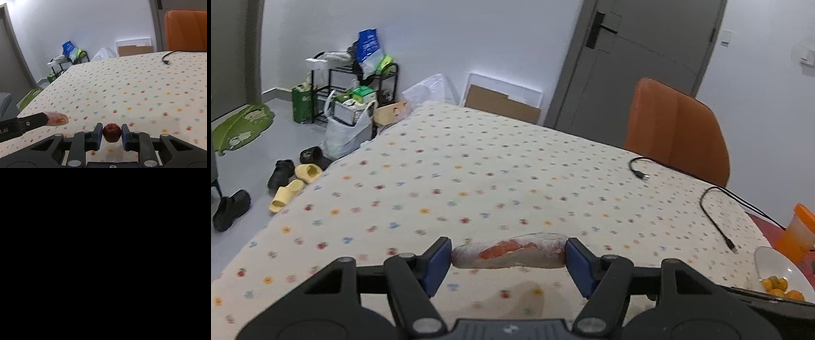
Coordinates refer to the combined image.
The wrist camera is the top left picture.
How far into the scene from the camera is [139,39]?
1491 millimetres

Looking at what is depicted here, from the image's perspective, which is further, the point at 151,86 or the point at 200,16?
the point at 200,16

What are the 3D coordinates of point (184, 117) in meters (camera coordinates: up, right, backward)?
(-0.049, 0.123, -0.165)

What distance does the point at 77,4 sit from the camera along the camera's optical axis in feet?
4.95

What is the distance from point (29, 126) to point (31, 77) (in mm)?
2658

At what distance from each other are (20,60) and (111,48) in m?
1.83

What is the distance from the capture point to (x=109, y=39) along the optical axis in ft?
5.40

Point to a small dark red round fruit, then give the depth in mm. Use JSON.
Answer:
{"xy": [111, 131], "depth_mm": 118}

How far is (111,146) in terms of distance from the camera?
16.6 cm

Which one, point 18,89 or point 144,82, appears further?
point 18,89

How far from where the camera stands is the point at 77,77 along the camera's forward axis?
41.7 centimetres

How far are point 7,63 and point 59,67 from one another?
43.41 inches

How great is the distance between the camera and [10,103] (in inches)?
47.54

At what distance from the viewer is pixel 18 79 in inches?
87.48

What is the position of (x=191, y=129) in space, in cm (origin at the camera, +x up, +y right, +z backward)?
(-6.2, 12.3, -14.2)

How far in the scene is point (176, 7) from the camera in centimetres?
110.6

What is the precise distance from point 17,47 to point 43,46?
60.8cm

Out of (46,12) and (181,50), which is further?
(46,12)
